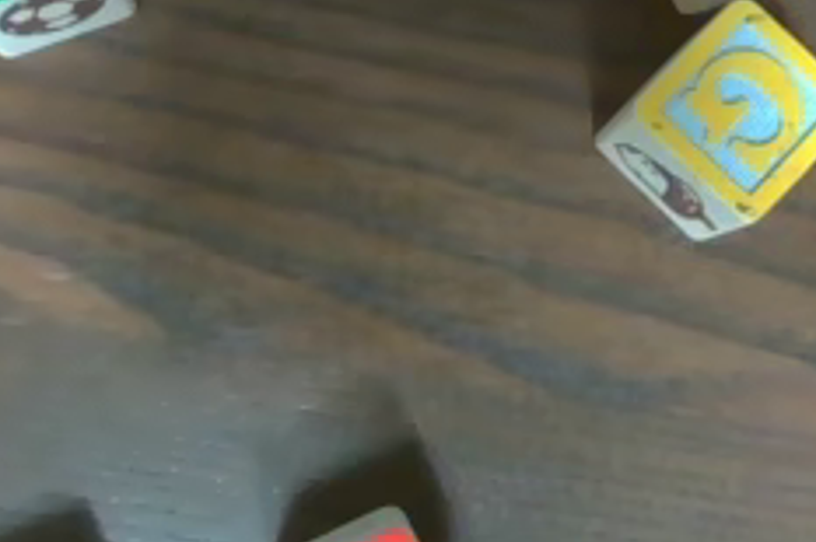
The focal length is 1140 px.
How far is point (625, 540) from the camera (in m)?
0.228
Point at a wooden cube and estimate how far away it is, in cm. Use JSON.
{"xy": [740, 113], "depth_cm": 20.0}
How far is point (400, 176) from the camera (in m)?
0.231
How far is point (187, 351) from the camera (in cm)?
23.1
